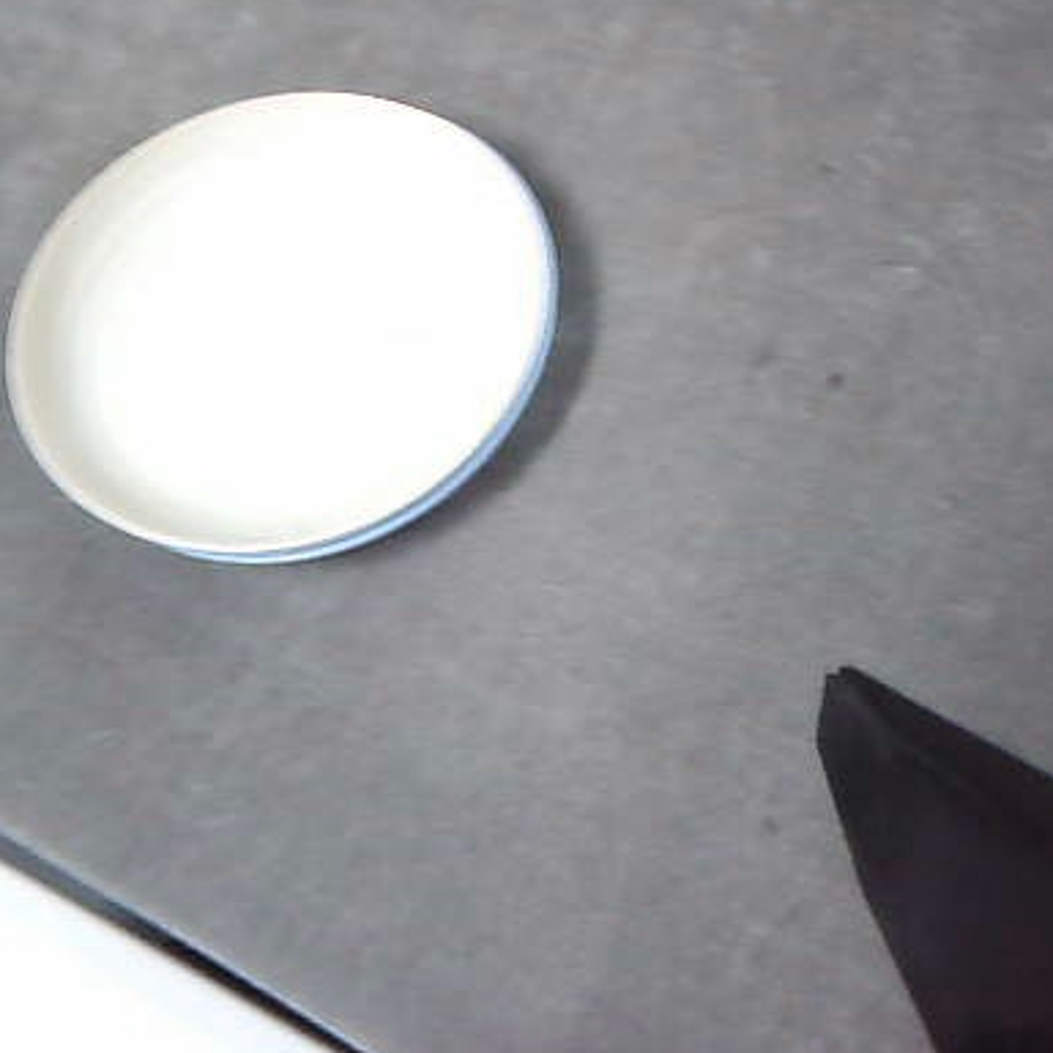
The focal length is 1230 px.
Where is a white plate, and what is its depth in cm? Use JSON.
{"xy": [277, 318], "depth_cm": 48.2}
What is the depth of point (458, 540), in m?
0.43
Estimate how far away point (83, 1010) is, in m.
0.39
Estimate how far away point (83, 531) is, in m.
0.47
